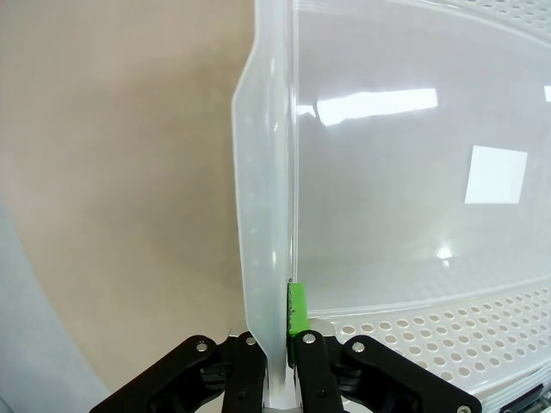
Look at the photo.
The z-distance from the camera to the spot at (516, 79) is 14.6 cm.
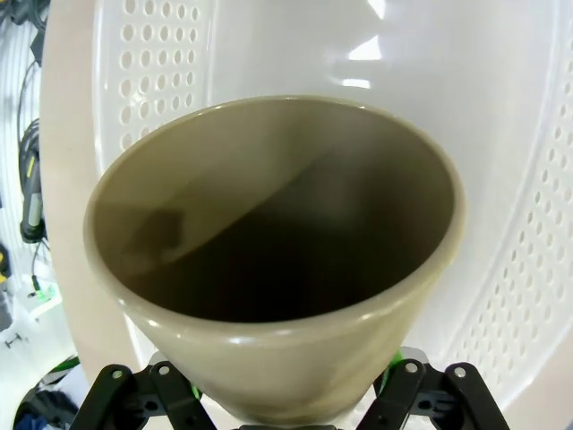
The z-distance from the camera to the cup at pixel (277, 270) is 13.3 cm.
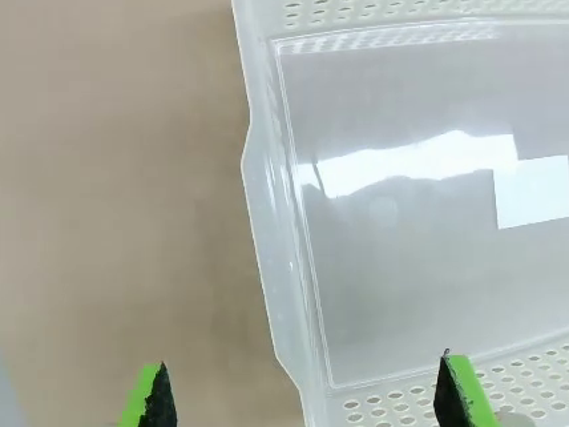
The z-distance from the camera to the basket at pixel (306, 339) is 17.3 cm.
